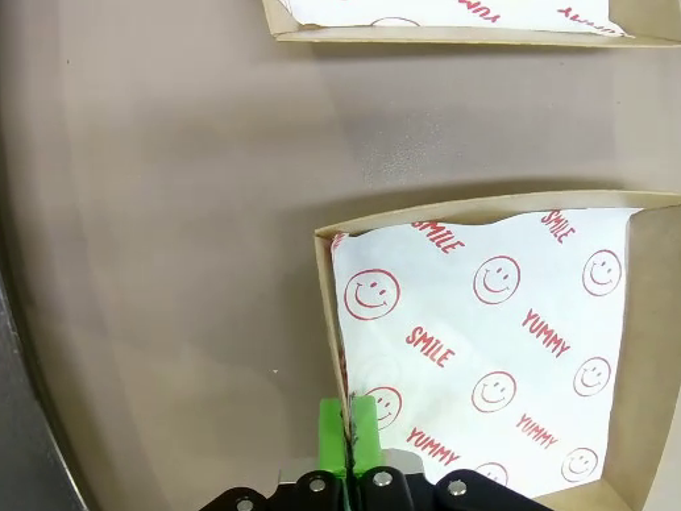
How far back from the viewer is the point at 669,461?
193 mm

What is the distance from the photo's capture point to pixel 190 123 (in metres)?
0.141

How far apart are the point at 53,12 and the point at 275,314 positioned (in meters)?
0.133

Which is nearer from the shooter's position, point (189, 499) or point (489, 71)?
point (489, 71)

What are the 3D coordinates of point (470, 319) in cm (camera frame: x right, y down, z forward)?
(4.4, 2.1, 15.5)

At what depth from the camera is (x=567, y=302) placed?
15.8cm

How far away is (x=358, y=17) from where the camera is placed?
0.444ft

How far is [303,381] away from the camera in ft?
0.539

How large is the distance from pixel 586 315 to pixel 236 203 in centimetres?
13.1

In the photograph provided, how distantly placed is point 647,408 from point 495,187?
0.359ft

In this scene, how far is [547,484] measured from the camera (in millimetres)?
177

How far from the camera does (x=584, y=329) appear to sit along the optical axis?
16.2cm

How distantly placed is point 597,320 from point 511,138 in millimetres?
76

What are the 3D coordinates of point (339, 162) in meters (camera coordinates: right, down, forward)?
(0.000, -0.029, 0.148)

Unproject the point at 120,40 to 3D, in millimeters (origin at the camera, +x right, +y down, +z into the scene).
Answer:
(-71, -71, 133)

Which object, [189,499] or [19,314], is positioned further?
[189,499]

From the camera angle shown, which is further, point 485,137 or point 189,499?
point 189,499

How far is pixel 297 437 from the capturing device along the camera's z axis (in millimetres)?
170

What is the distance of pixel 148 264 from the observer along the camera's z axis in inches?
5.93

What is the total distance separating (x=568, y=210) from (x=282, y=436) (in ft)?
0.432

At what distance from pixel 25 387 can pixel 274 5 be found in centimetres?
16.4
